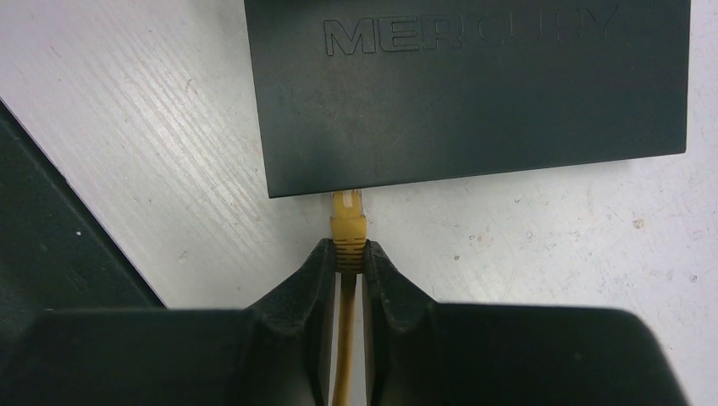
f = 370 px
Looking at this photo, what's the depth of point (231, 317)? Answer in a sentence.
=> The picture puts point (231, 317) at a depth of 1.3 inches.
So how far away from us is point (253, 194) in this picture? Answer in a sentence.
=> From the lens, point (253, 194) is about 5.7 inches away.
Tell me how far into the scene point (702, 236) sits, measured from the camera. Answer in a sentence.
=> Point (702, 236) sits 6.9 inches from the camera.
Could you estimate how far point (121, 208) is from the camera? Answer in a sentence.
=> In this image, the depth of point (121, 208) is roughly 5.5 inches.
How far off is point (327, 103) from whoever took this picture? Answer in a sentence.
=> Looking through the camera, point (327, 103) is about 4.8 inches away.
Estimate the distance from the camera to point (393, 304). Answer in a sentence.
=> By my estimate, point (393, 304) is 3.2 inches from the camera.
